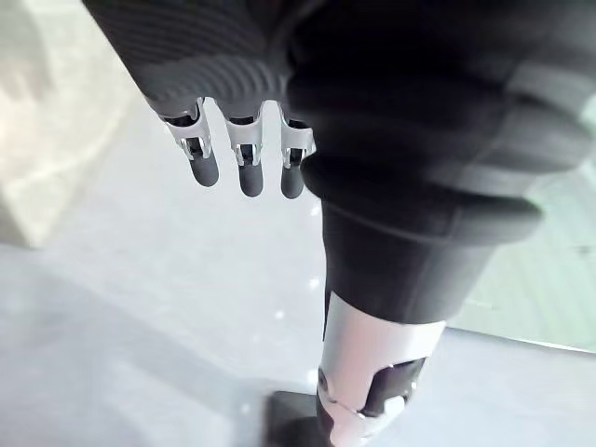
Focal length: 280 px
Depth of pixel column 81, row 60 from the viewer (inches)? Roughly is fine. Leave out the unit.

6

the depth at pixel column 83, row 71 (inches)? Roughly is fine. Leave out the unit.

6

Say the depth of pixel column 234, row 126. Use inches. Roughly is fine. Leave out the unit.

5

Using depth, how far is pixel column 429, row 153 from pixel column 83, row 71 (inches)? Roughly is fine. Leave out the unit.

8

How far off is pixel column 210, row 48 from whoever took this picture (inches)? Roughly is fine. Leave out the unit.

3

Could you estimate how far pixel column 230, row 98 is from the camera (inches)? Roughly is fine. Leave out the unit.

4

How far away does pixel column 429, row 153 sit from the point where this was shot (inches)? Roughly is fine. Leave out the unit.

2

